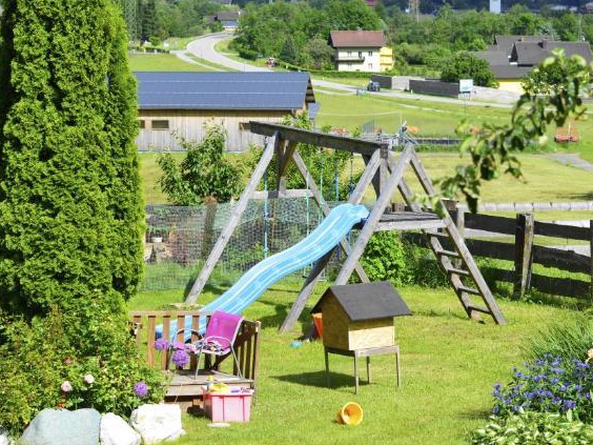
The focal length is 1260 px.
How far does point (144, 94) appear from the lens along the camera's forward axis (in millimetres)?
62071

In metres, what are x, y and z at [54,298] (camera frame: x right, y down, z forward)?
(-2.69, 0.84, 14.08)

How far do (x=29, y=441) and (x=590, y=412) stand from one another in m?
5.33

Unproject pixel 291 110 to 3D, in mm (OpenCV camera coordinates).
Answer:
(-221, -5228, 59238)

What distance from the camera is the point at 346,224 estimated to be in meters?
19.1

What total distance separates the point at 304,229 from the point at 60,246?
1293 cm

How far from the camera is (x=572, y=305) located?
68.4 feet

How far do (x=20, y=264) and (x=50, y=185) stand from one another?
0.94 meters

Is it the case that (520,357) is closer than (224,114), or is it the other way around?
(520,357)

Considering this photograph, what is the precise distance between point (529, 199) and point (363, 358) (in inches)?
1143

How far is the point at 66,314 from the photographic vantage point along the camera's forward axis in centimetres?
1378

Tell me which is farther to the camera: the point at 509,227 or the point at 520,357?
the point at 509,227

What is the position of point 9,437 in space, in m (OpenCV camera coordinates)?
(-2.75, 2.06, 12.21)

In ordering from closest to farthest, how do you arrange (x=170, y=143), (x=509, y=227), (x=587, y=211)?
(x=509, y=227) → (x=587, y=211) → (x=170, y=143)

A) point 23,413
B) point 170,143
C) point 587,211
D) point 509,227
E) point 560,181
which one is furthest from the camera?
point 170,143

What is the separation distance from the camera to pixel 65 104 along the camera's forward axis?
14386mm

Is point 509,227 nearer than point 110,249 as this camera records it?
No

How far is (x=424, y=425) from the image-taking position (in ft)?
43.2

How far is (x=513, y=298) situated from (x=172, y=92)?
139 ft

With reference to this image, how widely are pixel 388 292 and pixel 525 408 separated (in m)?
3.78

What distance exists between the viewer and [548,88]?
21.4ft

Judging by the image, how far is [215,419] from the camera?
13.5m

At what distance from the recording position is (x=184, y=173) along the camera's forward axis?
29.4 m
